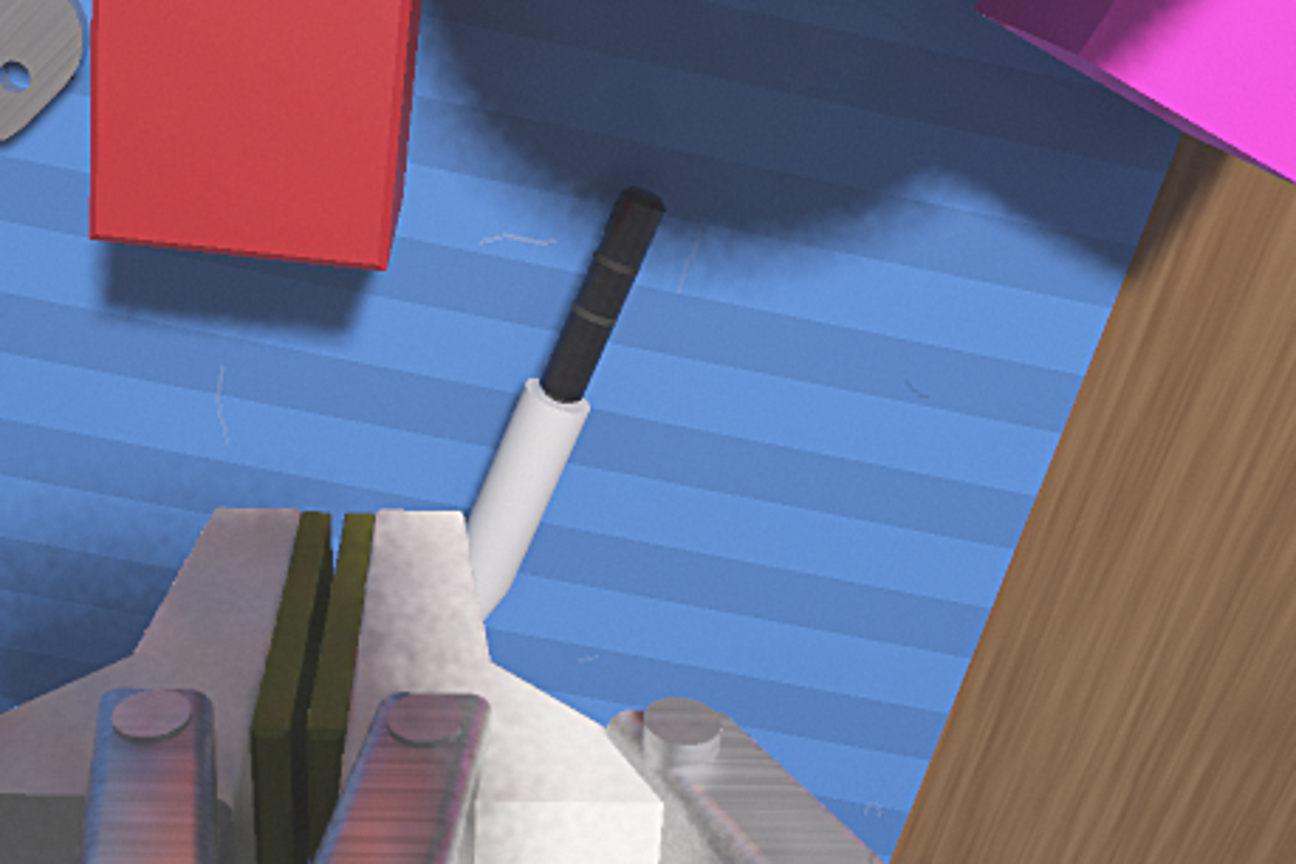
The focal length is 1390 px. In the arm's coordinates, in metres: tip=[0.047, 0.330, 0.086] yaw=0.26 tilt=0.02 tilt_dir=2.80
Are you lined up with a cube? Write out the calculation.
Cube: pixel (1280, 12)
Spot straight below the gripper: (400, 289)
Error right in the image ≈ 0.091 m
Error up in the image ≈ 0.043 m
Image right, in the arm's axes = (cos(yaw), sin(yaw)) = (cos(0.26), sin(0.26)) = (0.966, 0.257)
Image up, in the arm's axes = (-sin(yaw), cos(yaw)) = (-0.257, 0.966)
Move = error right * image right + error up * image up = 0.091 * (0.966, 0.257) + 0.043 * (-0.257, 0.966) = (0.077, 0.065) m
Goal = tip + move = (0.047, 0.330) + (0.077, 0.065) = (0.124, 0.395) m
Distance to move = sqrt(0.077^2 + 0.065^2) = 0.101 m
Lined up (within 0.02 m)? 0.101 >= 0.02, so no
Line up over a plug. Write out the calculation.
Plug: pixel (557, 402)
Spot straight below the gripper: (400, 289)
Error right in the image ≈ 0.021 m
Error up in the image ≈ -0.013 m
Image right, in the arm's axes = (cos(yaw), sin(yaw)) = (cos(0.26), sin(0.26)) = (0.966, 0.257)
Image up, in the arm's axes = (-sin(yaw), cos(yaw)) = (-0.257, 0.966)
Move = error right * image right + error up * image up = 0.021 * (0.966, 0.257) + (-0.013) * (-0.257, 0.966) = (0.024, -0.007) m
Goal = tip + move = (0.047, 0.330) + (0.024, -0.007) = (0.071, 0.323) m
Distance to move = sqrt(0.024^2 + (-0.007)^2) = 0.025 m
Lined up already (within 0.02 m)? 0.025 >= 0.02, so no
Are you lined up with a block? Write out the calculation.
Block: pixel (252, 86)
Spot straight below the gripper: (400, 289)
Error right in the image ≈ -0.013 m
Error up in the image ≈ 0.033 m
Image right, in the arm's axes = (cos(yaw), sin(yaw)) = (cos(0.26), sin(0.26)) = (0.966, 0.257)
Image up, in the arm's axes = (-sin(yaw), cos(yaw)) = (-0.257, 0.966)
Move = error right * image right + error up * image up = -0.013 * (0.966, 0.257) + 0.033 * (-0.257, 0.966) = (-0.021, 0.029) m
Goal = tip + move = (0.047, 0.330) + (-0.021, 0.029) = (0.026, 0.359) m
Distance to move = sqrt((-0.021)^2 + 0.029^2) = 0.036 m
Lined up (within 0.02 m)? 0.036 >= 0.02, so no
